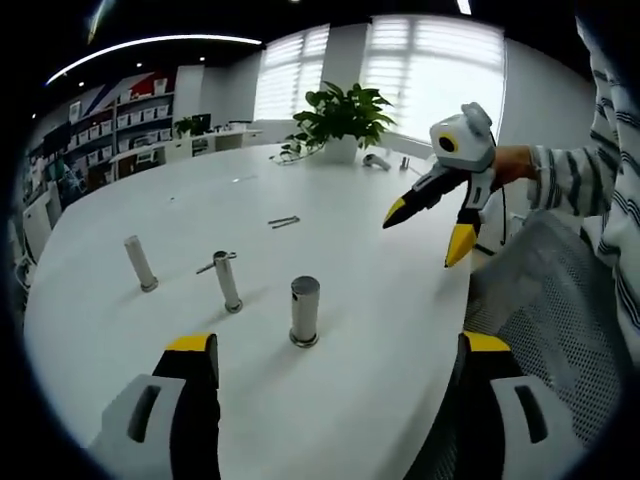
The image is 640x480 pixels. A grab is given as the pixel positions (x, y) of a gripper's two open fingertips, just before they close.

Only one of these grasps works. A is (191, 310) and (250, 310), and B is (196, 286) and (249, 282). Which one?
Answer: B

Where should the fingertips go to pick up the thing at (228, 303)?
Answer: [[181, 289], [265, 276]]

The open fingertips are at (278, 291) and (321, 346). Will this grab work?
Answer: Yes

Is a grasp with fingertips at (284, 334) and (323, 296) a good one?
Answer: Yes

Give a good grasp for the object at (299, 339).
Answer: [[276, 312], [330, 315]]

